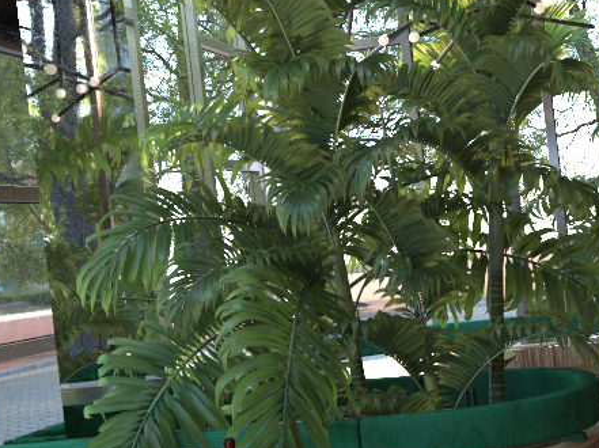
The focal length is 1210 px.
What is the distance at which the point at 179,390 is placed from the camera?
470 centimetres

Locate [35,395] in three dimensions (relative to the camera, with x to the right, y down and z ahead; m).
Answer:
(-1.06, 0.70, 4.94)

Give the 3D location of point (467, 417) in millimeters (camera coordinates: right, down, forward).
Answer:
(614, 705, 4358)

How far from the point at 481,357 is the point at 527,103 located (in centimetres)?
401

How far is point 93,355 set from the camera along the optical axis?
521cm

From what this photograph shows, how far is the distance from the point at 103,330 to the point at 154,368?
26.9 inches

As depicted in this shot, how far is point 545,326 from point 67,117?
7.27ft

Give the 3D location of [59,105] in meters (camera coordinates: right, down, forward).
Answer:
(-1.02, -0.50, 5.18)

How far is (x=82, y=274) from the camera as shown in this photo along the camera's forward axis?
4846 millimetres

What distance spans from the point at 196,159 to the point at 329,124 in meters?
0.95

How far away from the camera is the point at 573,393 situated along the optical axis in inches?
178

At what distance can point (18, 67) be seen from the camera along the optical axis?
4.94m

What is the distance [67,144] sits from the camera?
521 cm

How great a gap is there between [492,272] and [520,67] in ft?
3.00

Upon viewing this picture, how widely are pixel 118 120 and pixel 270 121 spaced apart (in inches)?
29.9

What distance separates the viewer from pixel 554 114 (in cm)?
849

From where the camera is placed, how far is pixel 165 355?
480 centimetres

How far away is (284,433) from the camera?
422 centimetres
